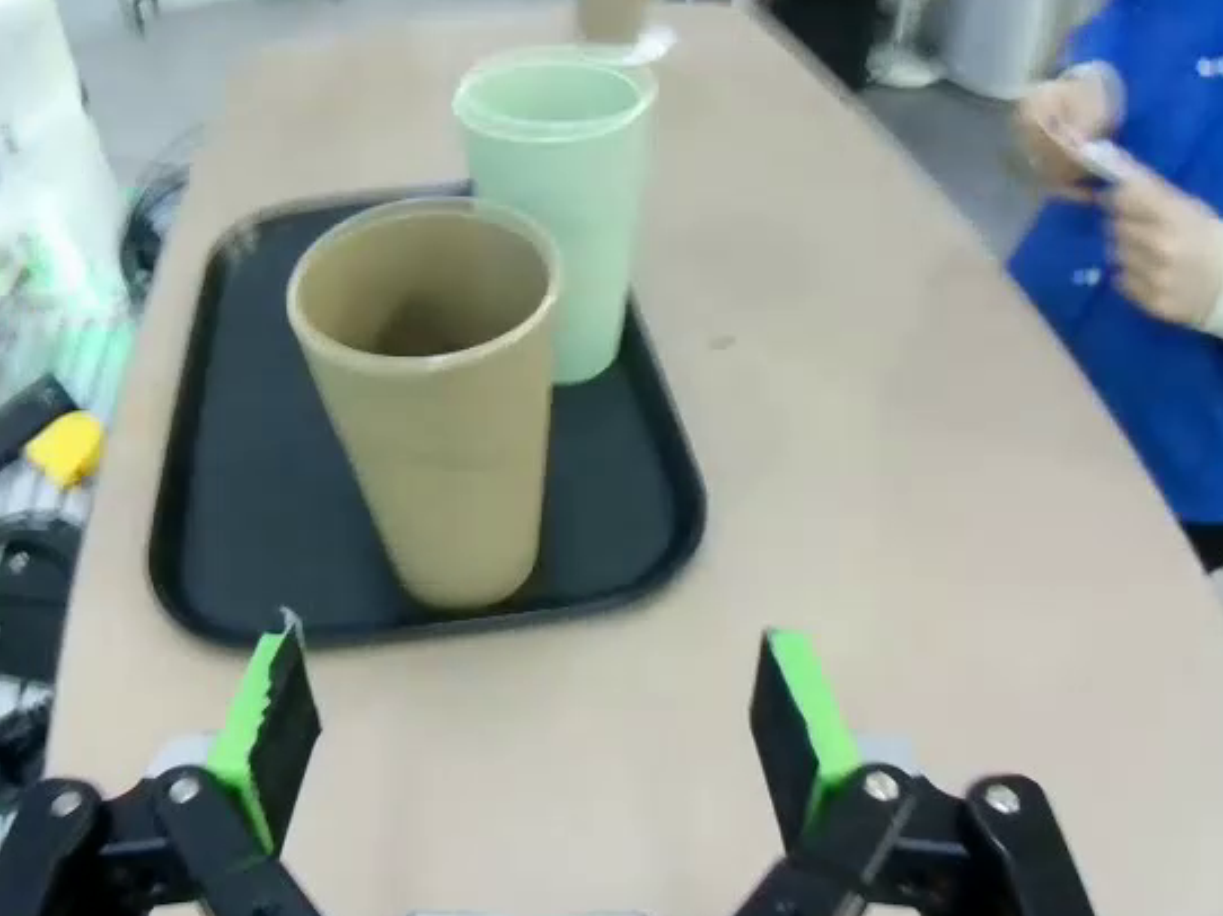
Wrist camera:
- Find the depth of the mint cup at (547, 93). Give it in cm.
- 37.7 cm
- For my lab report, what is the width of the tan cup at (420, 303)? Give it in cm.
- 7.4 cm
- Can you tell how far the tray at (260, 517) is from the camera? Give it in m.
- 0.385 m
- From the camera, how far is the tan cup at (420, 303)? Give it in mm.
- 298 mm
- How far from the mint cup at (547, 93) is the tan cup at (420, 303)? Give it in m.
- 0.150 m
